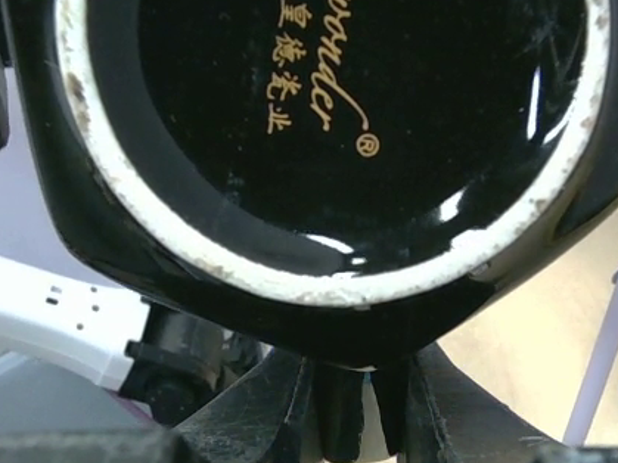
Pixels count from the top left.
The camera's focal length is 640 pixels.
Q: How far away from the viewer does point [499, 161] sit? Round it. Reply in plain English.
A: In camera coordinates, point [499, 161] has a depth of 8 centimetres.
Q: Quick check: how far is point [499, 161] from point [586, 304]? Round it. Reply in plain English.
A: Going straight from point [499, 161] to point [586, 304] covers 46 centimetres.
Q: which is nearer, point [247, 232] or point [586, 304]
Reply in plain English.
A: Comparing point [247, 232] and point [586, 304], the smaller distance from the camera belongs to point [247, 232].
